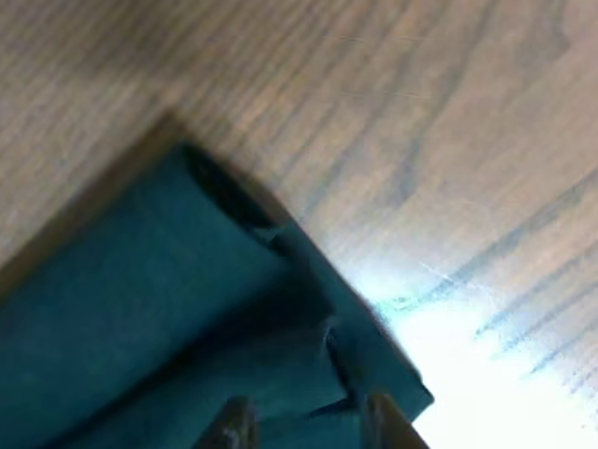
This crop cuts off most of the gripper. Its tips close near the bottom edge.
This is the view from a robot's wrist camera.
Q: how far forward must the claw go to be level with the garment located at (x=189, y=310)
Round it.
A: 0.10m.
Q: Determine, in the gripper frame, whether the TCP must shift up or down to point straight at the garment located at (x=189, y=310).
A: Down.
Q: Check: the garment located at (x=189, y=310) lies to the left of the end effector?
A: Yes.
